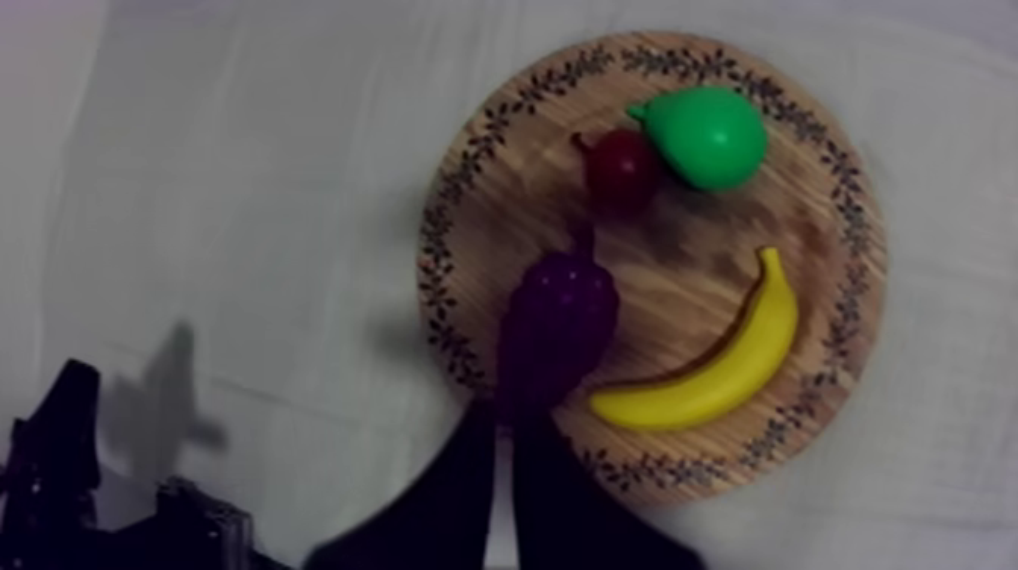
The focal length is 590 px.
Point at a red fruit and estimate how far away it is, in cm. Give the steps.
Pixel: (623, 167)
Edges: (584, 180), (660, 157)
Size in pixels = √((660 - 584)² + (180 - 157)²) = 79 px
Actual size ≈ 4.7 cm
Depth = focal length · actual size / size in pixels = 590 · 4.7 / 79 = 35.1 cm
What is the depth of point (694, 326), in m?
0.359
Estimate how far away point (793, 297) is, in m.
0.331
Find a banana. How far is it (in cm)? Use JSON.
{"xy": [673, 404], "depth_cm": 32.9}
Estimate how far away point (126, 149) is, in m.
0.471
